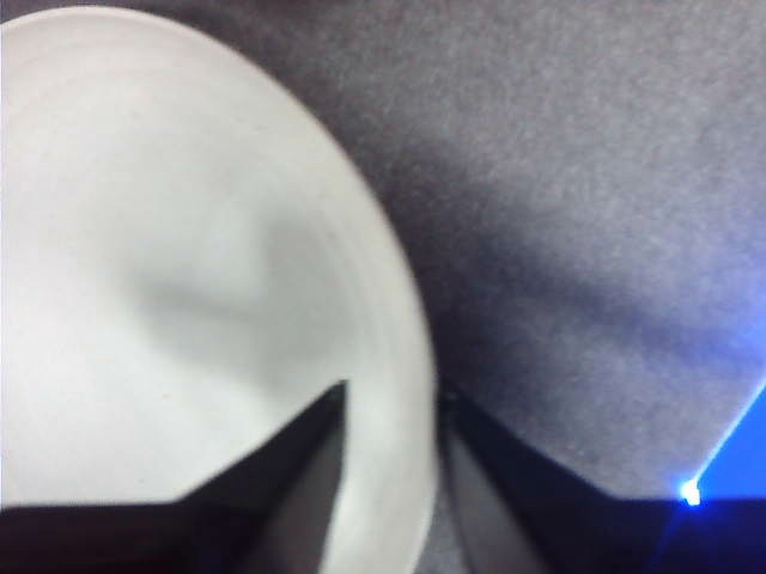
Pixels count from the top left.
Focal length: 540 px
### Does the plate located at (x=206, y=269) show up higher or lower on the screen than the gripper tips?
Higher.

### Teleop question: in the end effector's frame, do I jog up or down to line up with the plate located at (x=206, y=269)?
up

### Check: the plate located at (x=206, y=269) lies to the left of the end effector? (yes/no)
Yes.

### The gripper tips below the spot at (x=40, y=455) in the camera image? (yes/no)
No.

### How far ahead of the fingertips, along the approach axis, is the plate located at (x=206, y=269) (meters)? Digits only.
0.037

